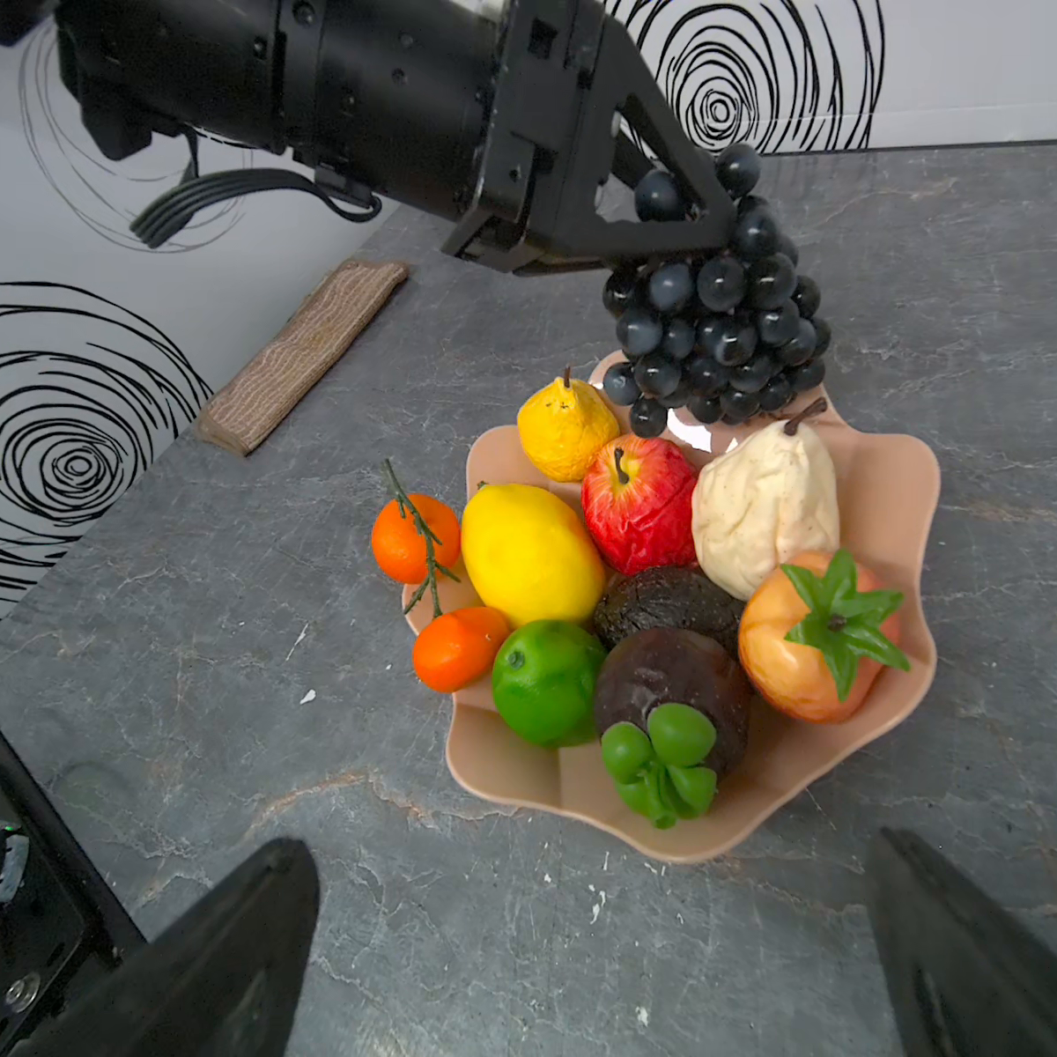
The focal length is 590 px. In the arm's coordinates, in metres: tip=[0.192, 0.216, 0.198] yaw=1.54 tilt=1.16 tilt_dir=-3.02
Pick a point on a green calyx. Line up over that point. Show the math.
Green calyx: at (657, 772)
Where the gripper would land: (739, 957)
Offset right in the picture ≈ -0.007 m
Offset up in the picture ≈ 0.041 m
Picture right, in the arm's axes = (cos(yaw), sin(yaw)) = (cos(1.54), sin(1.54)) = (0.031, 1.000)
Picture up, in the arm's axes = (-sin(yaw), cos(yaw)) = (-1.000, 0.031)
Move = offset right × picture right + offset up × picture up = -0.007 × (0.031, 1.000) + 0.041 × (-1.000, 0.031) = (-0.041, -0.006) m
New position = tip + move = (0.192, 0.216) + (-0.041, -0.006) = (0.151, 0.210) m
Length of the move = √((-0.041)² + (-0.006)²) = 0.041 m
Already lined up (within 0.02 m)? 0.041 ≥ 0.02, so no
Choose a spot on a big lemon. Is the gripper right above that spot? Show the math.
Big lemon: at (534, 566)
Where the gripper would land: (739, 957)
Offset right in the picture ≈ -0.062 m
Offset up in the picture ≈ 0.139 m
Picture right, in the arm's axes = (cos(yaw), sin(yaw)) = (cos(1.54), sin(1.54)) = (0.031, 1.000)
Picture up, in the arm's axes = (-sin(yaw), cos(yaw)) = (-1.000, 0.031)
Move = offset right × picture right + offset up × picture up = -0.062 × (0.031, 1.000) + 0.139 × (-1.000, 0.031) = (-0.141, -0.058) m
New position = tip + move = (0.192, 0.216) + (-0.141, -0.058) = (0.051, 0.158) m
Length of the move = √((-0.141)² + (-0.058)²) = 0.152 m
Lined up (within 0.02 m)? 0.152 ≥ 0.02, so no
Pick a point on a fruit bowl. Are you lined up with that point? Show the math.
Fruit bowl: at (886, 464)
Where the gripper would land: (739, 957)
Offset right in the picture ≈ 0.101 m
Offset up in the picture ≈ 0.168 m
Picture right, in the arm's axes = (cos(yaw), sin(yaw)) = (cos(1.54), sin(1.54)) = (0.031, 1.000)
Picture up, in the arm's axes = (-sin(yaw), cos(yaw)) = (-1.000, 0.031)
Move = offset right × picture right + offset up × picture up = 0.101 × (0.031, 1.000) + 0.168 × (-1.000, 0.031) = (-0.165, 0.106) m
New position = tip + move = (0.192, 0.216) + (-0.165, 0.106) = (0.027, 0.322) m
Length of the move = √((-0.165)² + 0.106²) = 0.196 m
Lined up (within 0.02 m)? 0.196 ≥ 0.02, so no
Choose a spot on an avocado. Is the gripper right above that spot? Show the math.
Avocado: at (669, 596)
Where the gripper would land: (739, 957)
Offset right in the picture ≈ -0.003 m
Offset up in the picture ≈ 0.121 m
Picture right, in the arm's axes = (cos(yaw), sin(yaw)) = (cos(1.54), sin(1.54)) = (0.031, 1.000)
Picture up, in the arm's axes = (-sin(yaw), cos(yaw)) = (-1.000, 0.031)
Move = offset right × picture right + offset up × picture up = -0.003 × (0.031, 1.000) + 0.121 × (-1.000, 0.031) = (-0.121, 0.001) m
New position = tip + move = (0.192, 0.216) + (-0.121, 0.001) = (0.071, 0.217) m
Length of the move = √((-0.121)² + 0.001²) = 0.121 m
Lined up (within 0.02 m)? 0.121 ≥ 0.02, so no
